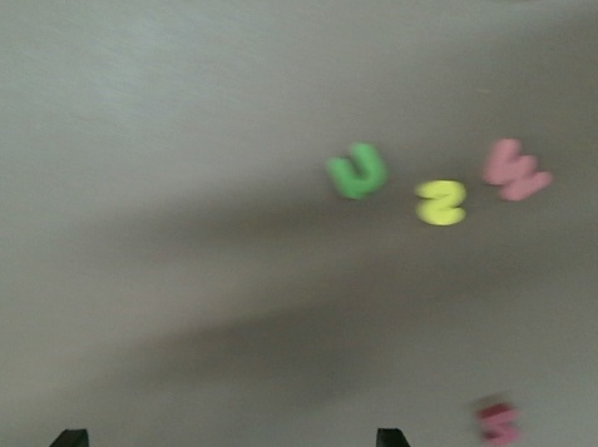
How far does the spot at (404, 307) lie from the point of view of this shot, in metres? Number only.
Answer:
0.286
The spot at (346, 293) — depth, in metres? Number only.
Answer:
0.278
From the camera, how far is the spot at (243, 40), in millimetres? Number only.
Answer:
246
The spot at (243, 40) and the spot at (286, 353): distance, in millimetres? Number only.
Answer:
171
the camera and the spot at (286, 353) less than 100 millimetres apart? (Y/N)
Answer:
N.
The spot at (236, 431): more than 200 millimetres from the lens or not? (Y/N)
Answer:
Y.
